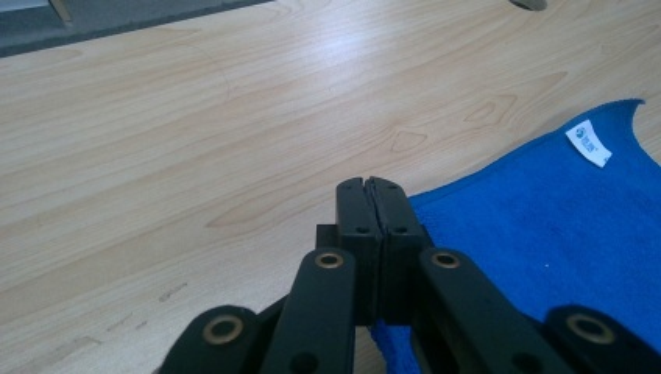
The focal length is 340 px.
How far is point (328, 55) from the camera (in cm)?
27.4
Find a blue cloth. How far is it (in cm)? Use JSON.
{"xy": [552, 218], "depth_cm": 21.5}
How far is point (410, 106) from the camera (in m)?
0.25
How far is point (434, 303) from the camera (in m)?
0.06
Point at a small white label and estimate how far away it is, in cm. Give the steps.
Pixel: (582, 136)
Opposite edges: (577, 126), (604, 166)
Size in pixels = √((604 - 577)² + (166 - 126)²) = 48 px
Real size ≈ 3.5 cm
Distance = focal length × real size / size in pixels = 340 × 3.5 / 48 = 24.8 cm
